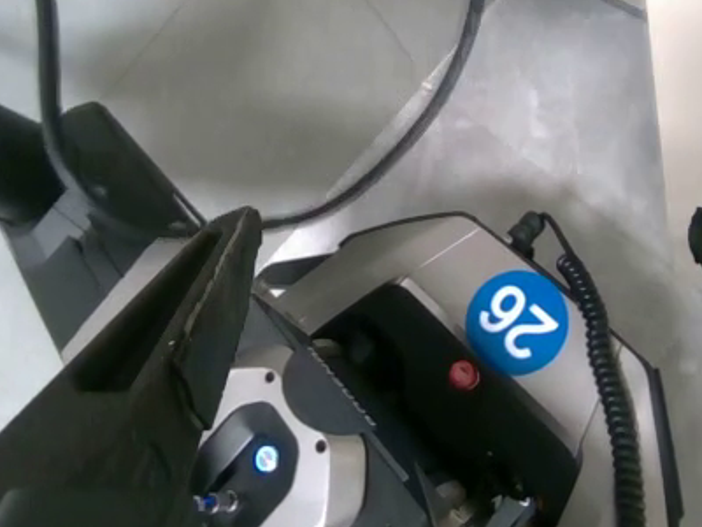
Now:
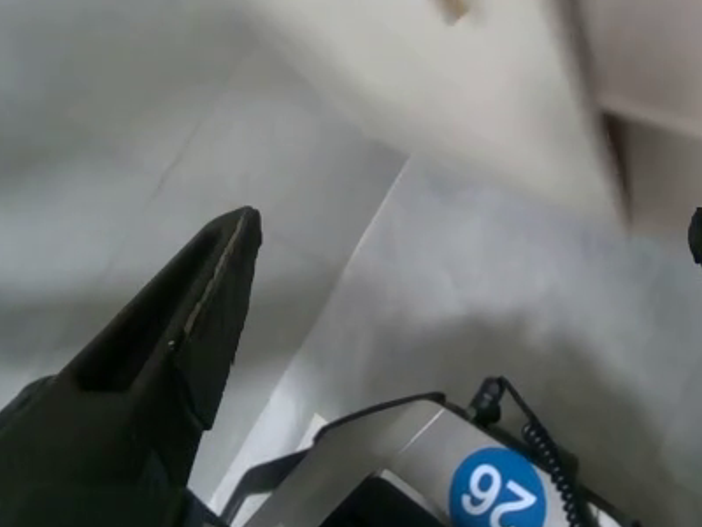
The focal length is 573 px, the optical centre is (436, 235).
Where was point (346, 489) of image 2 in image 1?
[362, 290]
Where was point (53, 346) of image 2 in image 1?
[98, 96]
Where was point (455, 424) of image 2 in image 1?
[488, 243]
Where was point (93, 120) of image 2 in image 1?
out of view
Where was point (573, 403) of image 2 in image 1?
[604, 277]
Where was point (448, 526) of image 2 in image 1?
[461, 339]
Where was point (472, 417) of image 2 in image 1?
[507, 242]
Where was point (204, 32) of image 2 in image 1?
out of view
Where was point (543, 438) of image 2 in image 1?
[577, 269]
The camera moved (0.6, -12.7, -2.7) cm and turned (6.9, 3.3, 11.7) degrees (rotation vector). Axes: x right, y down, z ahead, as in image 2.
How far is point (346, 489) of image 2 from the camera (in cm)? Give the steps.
In image 1: (362, 290)
Lens distortion: small
Without the rotation = (362, 290) rotated by (-6.9, -3.3, -11.7) degrees = (347, 379)
Disparity in y = 379 − 489 = -110 px
Pixels from centre = 379 − 235 = 144 px
Depth = (focal length × move down − pixels from centre × move ahead) / disparity = (573 × (-12.7) − 144 × (-2.7)) / (-110) = (-7277.1 − (-388.8)) / (-110) = -6888.3 / (-110) = 62.6 cm
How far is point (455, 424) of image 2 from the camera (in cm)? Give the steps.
In image 1: (488, 243)
Lens distortion: small
Without the rotation = (488, 243) rotated by (-6.9, -3.3, -11.7) degrees = (463, 304)
Disparity in y = 304 − 424 = -120 px
Pixels from centre = 304 − 235 = 69 px
Depth = (focal length × move down − pixels from centre × move ahead) / disparity = (573 × (-12.7) − 69 × (-2.7)) / (-120) = (-7277.1 − (-186.3)) / (-120) = -7090.8 / (-120) = 59.1 cm
